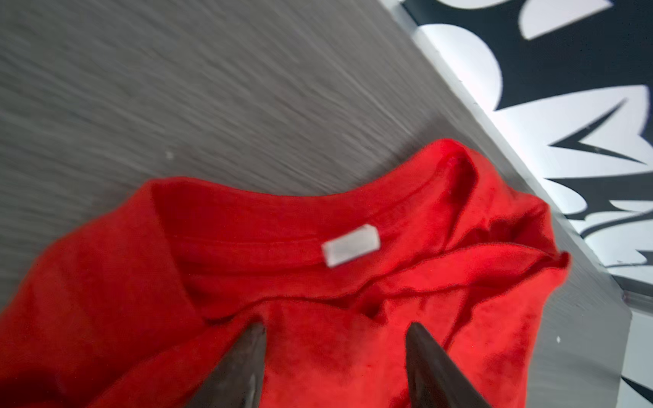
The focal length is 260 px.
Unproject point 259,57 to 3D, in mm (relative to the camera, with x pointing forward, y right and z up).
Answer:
(97, -26, 53)

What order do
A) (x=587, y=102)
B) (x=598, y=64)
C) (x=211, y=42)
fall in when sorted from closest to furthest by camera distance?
(x=211, y=42) → (x=598, y=64) → (x=587, y=102)

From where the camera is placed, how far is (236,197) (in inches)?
3.70

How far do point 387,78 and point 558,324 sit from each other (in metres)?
0.345

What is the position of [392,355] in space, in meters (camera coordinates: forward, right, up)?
(0.131, 0.034, -0.071)

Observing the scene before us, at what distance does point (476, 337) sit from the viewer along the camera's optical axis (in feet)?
0.526

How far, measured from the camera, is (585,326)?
35.3 centimetres

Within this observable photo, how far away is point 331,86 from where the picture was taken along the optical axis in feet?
0.376

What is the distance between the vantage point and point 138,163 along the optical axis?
81mm

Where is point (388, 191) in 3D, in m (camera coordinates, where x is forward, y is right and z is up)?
(0.130, 0.032, 0.006)

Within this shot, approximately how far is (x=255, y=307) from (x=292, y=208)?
0.038 metres

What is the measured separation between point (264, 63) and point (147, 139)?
0.049 m

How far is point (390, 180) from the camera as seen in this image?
13.0 cm

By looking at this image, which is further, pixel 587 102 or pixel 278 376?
pixel 587 102

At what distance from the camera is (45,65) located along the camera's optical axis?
69 mm

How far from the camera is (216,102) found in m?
0.091

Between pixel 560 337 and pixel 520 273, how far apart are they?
220 mm

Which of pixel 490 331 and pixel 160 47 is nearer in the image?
pixel 160 47

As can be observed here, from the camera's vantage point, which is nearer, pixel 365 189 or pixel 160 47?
pixel 160 47

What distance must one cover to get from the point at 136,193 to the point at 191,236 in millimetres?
20

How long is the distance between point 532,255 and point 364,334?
13.7 centimetres

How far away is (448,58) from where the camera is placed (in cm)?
18.4

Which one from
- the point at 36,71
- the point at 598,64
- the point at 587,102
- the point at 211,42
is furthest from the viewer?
the point at 587,102
